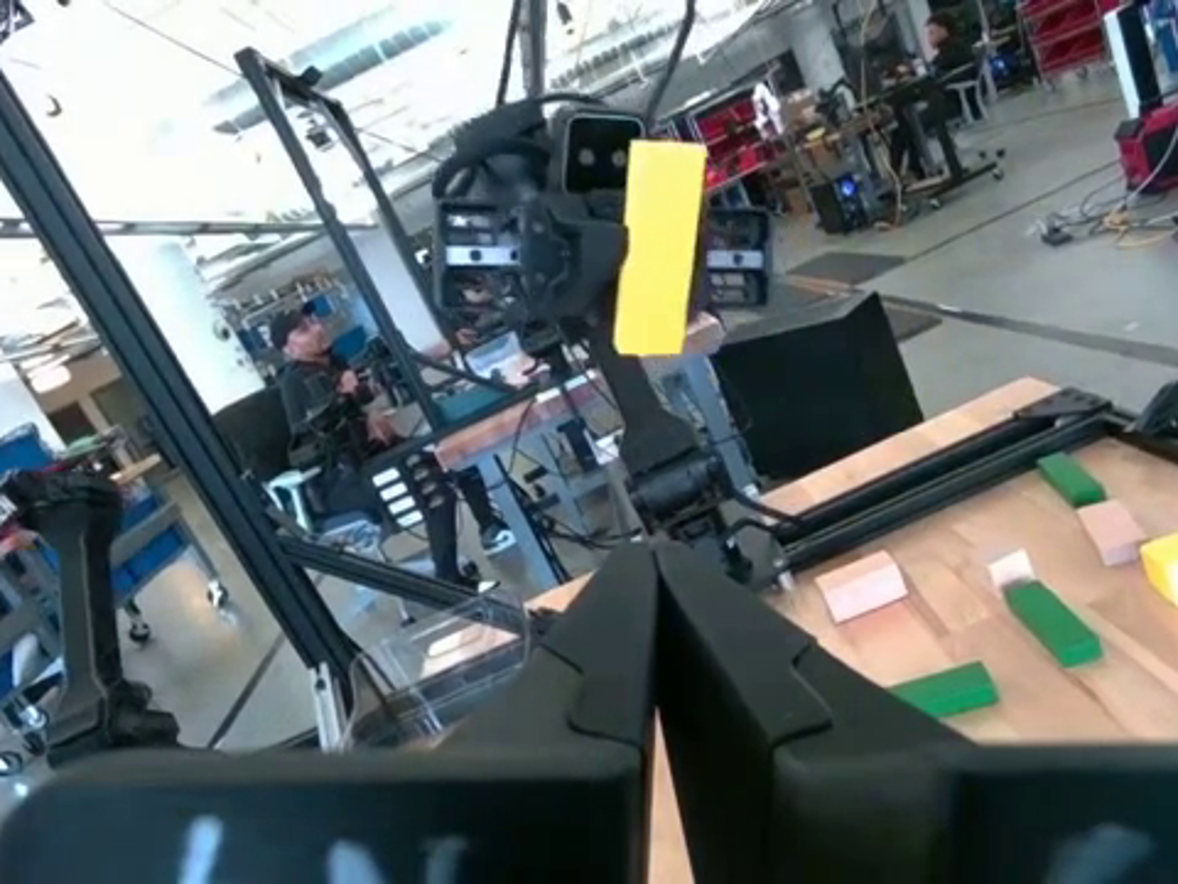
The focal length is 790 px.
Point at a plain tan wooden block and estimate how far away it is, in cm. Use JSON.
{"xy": [865, 585], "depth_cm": 63.7}
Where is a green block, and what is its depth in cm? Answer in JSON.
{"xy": [1066, 637], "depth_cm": 48.9}
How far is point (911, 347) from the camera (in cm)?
355.2
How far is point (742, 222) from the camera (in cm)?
45.2
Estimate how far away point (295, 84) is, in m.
2.147
